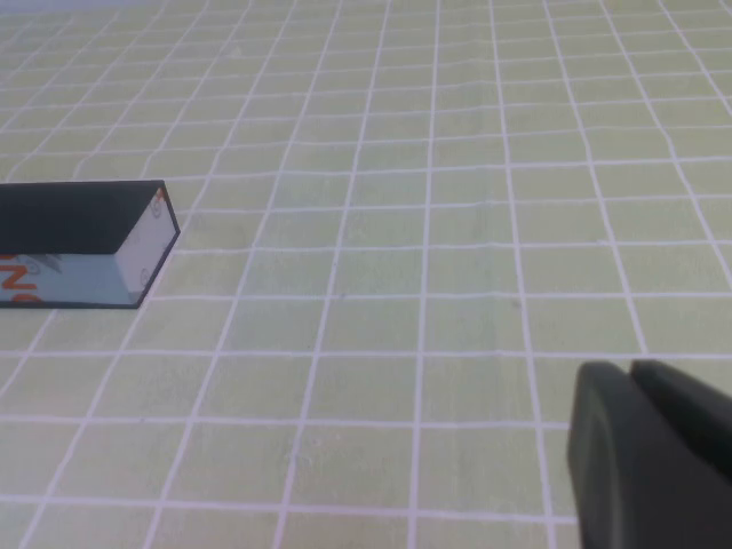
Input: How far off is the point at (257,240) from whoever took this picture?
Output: Around 0.419 m
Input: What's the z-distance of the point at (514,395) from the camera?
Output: Around 0.310 m
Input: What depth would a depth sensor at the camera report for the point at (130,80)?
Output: Around 0.631 m
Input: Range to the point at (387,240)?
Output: Around 0.407 m
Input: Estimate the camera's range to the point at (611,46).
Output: Around 0.584 m
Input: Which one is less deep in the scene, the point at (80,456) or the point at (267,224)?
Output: The point at (80,456)
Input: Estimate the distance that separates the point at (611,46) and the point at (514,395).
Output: Around 0.397 m
